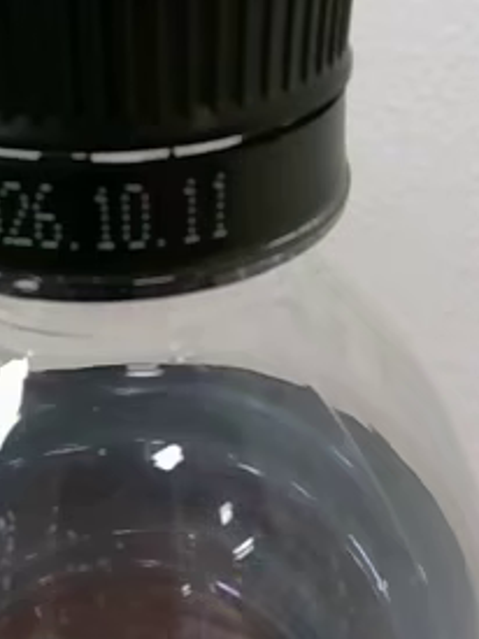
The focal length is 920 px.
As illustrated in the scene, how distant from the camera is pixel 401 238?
21.0 cm

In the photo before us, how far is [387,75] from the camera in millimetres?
201

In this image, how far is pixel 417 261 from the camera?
0.689 feet

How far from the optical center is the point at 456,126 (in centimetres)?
19.7
